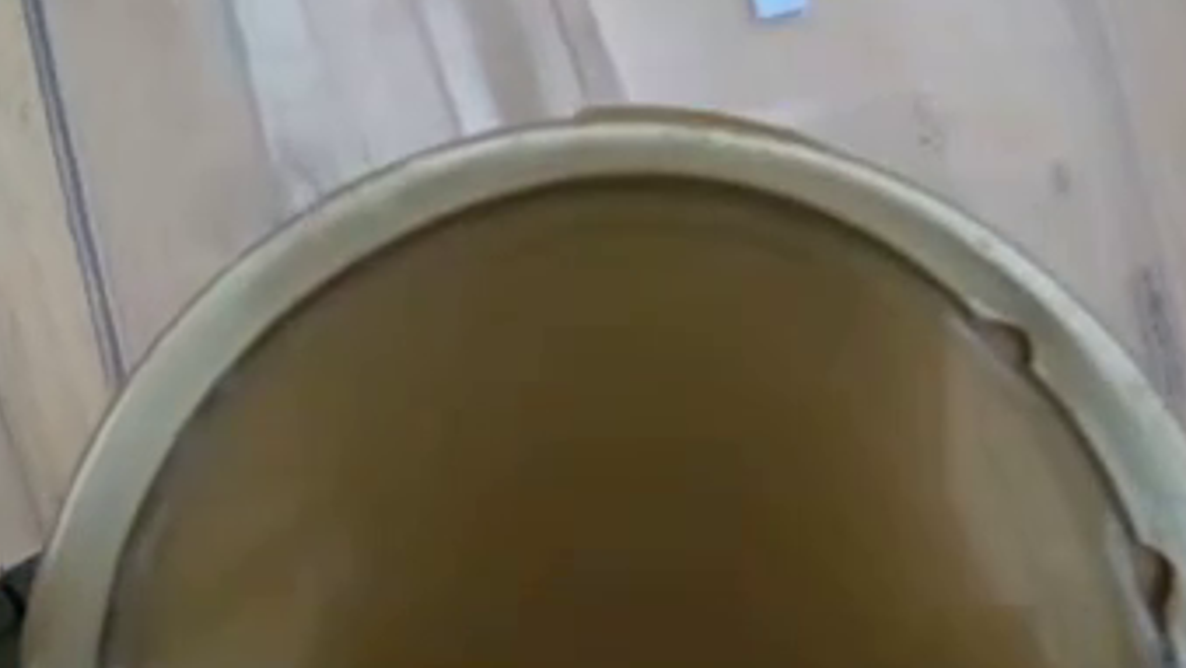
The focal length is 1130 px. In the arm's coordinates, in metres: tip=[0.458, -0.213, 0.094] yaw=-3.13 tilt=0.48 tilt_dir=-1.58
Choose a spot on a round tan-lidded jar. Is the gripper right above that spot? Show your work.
Round tan-lidded jar: pixel (638, 543)
Where the gripper would land: (575, 481)
Error right in the picture ≈ -0.003 m
Error up in the picture ≈ 0.000 m
Picture right, in the arm's axes = (cos(yaw), sin(yaw)) = (cos(-3.13), sin(-3.13)) = (-1.000, -0.012)
Picture up, in the arm's axes = (-sin(yaw), cos(yaw)) = (0.012, -1.000)
Move = error right × picture right + error up × picture up = -0.003 × (-1.000, -0.012) + 0.000 × (0.012, -1.000) = (0.003, 0.000) m
Target = tip + move = (0.458, -0.213) + (0.003, 0.000) = (0.461, -0.213) m
Distance to move = √(0.003² + 0.000²) = 0.003 m
Lined up (within 0.02 m)? 0.003 < 0.02, so yes
